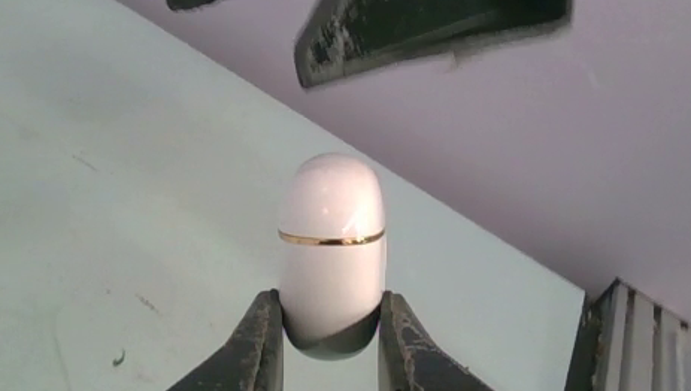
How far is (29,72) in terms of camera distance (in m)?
0.542

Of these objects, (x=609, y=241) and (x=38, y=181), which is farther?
(x=609, y=241)

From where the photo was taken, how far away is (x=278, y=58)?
27.83 inches

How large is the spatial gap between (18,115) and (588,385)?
1.620 ft

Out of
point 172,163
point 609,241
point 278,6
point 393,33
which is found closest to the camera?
point 393,33

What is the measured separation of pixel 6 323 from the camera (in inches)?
13.55

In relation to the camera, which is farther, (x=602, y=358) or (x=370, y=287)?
(x=602, y=358)

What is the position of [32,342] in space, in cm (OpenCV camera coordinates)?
(-16.8, 7.9, 34.0)

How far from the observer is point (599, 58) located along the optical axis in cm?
58.1

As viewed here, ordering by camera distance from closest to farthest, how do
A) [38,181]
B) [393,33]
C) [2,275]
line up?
[393,33] < [2,275] < [38,181]

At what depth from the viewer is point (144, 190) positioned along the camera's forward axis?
18.82 inches

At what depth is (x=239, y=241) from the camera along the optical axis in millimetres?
475

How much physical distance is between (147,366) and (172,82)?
1.111ft

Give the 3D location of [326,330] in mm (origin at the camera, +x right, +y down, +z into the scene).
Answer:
(-4, 28, 130)

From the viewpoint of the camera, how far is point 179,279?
1.378ft

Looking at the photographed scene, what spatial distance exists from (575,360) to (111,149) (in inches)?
16.17

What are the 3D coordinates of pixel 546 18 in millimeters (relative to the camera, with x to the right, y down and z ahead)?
(58, -50, 186)

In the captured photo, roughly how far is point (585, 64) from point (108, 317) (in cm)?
45.8

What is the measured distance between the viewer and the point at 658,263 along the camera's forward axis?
62.4 centimetres

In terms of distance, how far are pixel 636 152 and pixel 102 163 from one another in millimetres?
467

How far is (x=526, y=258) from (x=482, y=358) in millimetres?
172

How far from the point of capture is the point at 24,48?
0.567 metres
